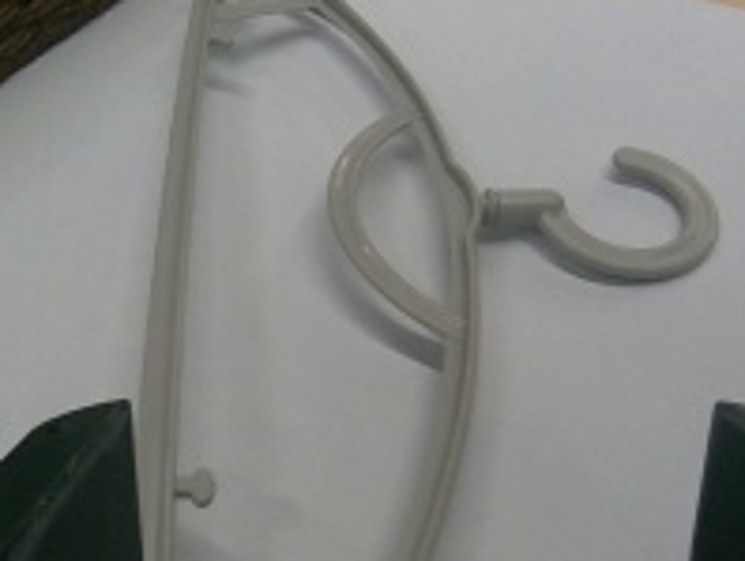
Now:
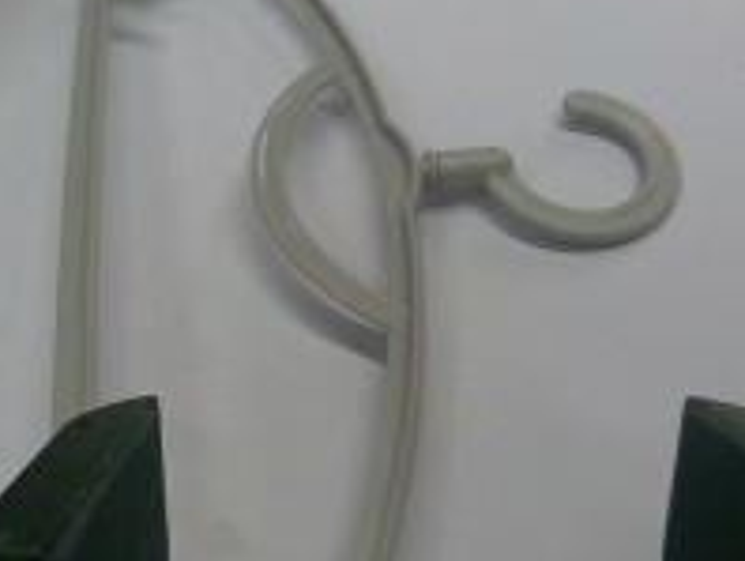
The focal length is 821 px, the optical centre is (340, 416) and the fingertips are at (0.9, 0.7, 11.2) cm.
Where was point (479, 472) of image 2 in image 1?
[524, 468]
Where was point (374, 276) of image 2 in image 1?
[435, 293]
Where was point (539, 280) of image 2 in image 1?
[587, 308]
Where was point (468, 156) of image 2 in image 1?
[524, 196]
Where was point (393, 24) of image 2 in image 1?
[459, 84]
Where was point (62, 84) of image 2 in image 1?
[159, 122]
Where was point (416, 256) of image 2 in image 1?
[474, 277]
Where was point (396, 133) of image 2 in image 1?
[459, 171]
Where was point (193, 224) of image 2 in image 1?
[272, 244]
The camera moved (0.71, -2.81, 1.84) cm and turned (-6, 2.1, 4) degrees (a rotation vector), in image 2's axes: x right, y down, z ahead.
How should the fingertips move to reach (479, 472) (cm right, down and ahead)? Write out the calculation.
Match in image 1: (524, 468)
Lens distortion: small
Without the rotation = (524, 468) rotated by (6, -2.1, -4) degrees = (493, 370)
Parallax in y = 370 − 472 = -102 px
Pixels from centre = 370 − 416 = -46 px
Depth = (focal length × move down − pixels from centre × move ahead) / parallax = (821 × (-2.81) − (-46) × 1.84) / (-102) = (-2307.01 − (-84.64)) / (-102) = -2222.37 / (-102) = 21.8 cm
Right of the camera = (x − centre x) × depth / focal length = (479 − 340) × 21.8 / 821 = 3.7 cm
Down from the camera = (y − centre y) × depth / focal length = (472 − 416) × 21.8 / 821 = 1.5 cm
Offset = (right, down, depth) − fingertips = (3.7, 1.5, 21.8) − (0.9, 0.7, 11.2) = (2.8, 0.8, 10.6) cm
Would the fingertips close on that exact spot? no
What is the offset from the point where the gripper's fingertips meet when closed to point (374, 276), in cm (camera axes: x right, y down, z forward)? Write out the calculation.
Match in image 1: (435, 293)
Lens distortion: small
Without the rotation = (435, 293) rotated by (6, -2.1, -4) degrees = (394, 199)
Parallax in y = 199 − 276 = -77 px
Pixels from centre = 199 − 416 = -217 px
Depth = (focal length × move down − pixels from centre × move ahead) / parallax = (821 × (-2.81) − (-217) × 1.84) / (-77) = (-2307.01 − (-399.28)) / (-77) = -1907.73 / (-77) = 24.8 cm
Right of the camera = (x − centre x) × depth / focal length = (374 − 340) × 24.8 / 821 = 1.0 cm
Down from the camera = (y − centre y) × depth / focal length = (276 − 416) × 24.8 / 821 = -4.2 cm
Offset = (right, down, depth) − fingertips = (1.0, -4.2, 24.8) − (0.9, 0.7, 11.2) = (0.1, -4.9, 13.6) cm
Would the fingertips close on that exact spot? no
